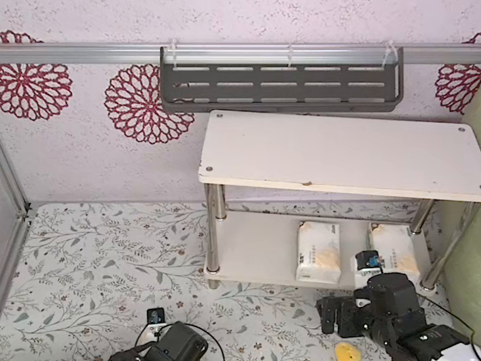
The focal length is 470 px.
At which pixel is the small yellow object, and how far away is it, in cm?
(348, 357), 93.4 cm
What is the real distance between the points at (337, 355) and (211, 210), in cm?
39.4
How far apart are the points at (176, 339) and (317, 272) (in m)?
0.389
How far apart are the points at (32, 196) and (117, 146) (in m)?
0.301
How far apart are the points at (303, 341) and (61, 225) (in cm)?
67.3
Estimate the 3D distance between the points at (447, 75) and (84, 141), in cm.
84.4
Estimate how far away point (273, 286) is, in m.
1.075
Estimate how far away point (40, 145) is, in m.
1.137
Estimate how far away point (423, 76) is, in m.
1.023
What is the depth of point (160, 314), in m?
0.814
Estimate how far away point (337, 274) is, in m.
0.959
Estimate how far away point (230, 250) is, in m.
1.053
